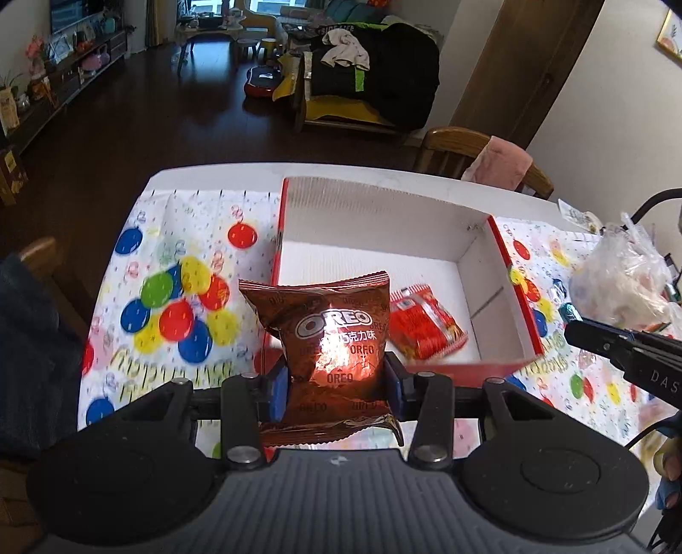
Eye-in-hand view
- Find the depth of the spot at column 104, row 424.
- 0.059 m
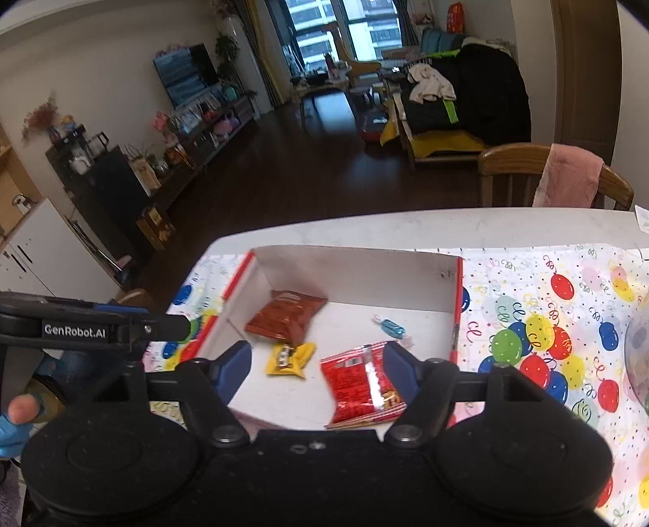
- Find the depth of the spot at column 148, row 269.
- 2.107 m
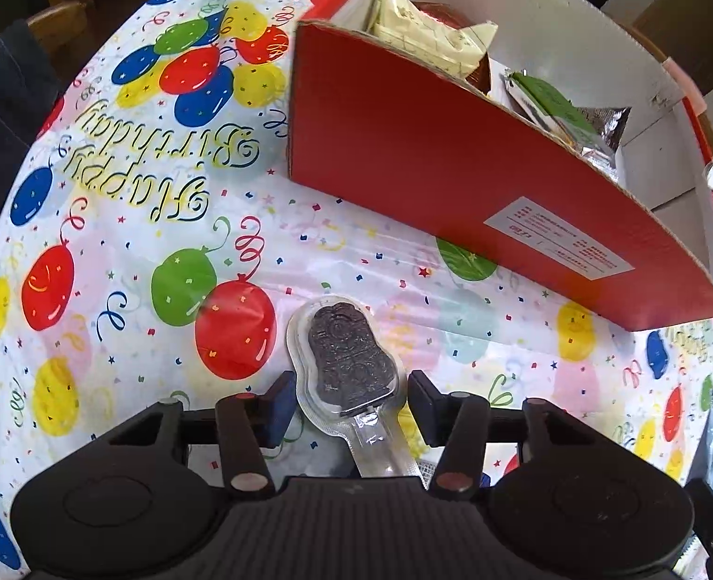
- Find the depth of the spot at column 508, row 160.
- 0.112 m
